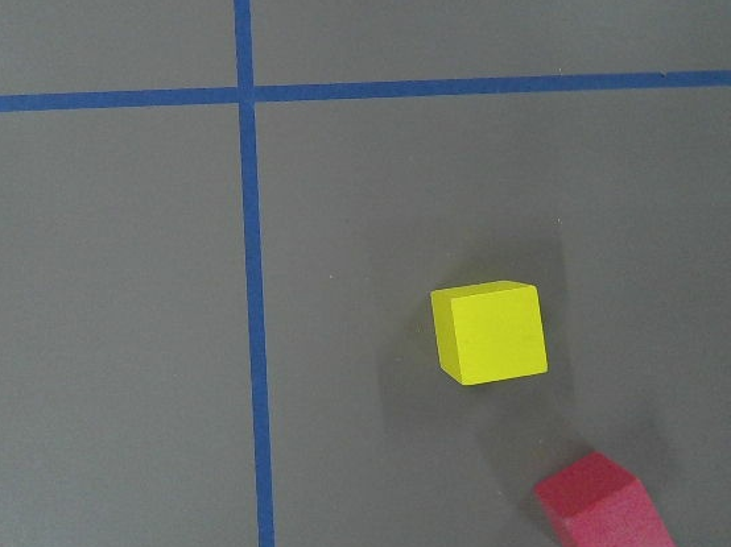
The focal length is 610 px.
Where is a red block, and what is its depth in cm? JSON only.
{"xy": [606, 521], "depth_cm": 34.4}
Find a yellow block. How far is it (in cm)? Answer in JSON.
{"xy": [488, 330], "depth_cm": 34.2}
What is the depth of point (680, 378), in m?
0.40
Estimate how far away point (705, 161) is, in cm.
39.5
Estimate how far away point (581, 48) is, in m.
0.39
